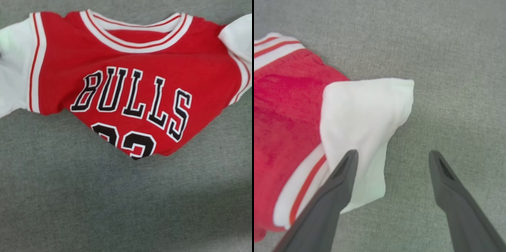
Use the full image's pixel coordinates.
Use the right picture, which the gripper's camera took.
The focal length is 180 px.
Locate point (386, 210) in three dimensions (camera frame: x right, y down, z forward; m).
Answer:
(0.006, 0.071, 0.150)

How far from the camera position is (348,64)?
16.6 cm

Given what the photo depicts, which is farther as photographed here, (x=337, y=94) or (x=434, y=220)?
(x=434, y=220)

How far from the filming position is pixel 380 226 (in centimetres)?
14.8

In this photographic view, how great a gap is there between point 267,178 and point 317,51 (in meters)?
0.113

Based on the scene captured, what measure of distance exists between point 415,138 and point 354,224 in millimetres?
87

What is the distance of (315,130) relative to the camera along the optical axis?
14.2 cm

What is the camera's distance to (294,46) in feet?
0.485

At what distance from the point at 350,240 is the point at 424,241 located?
2.43 inches

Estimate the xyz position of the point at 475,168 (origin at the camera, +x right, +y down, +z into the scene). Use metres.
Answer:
(0.087, 0.039, 0.160)

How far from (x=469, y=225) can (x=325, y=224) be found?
0.053m

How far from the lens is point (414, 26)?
0.587ft

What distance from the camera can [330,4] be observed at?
7.05 inches

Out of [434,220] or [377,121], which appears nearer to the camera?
[377,121]

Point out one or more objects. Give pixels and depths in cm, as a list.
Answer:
- white sleeve (362,113): 12.2 cm

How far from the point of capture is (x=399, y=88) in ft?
0.422

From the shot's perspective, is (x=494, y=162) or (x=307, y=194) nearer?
(x=307, y=194)

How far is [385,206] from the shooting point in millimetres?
150
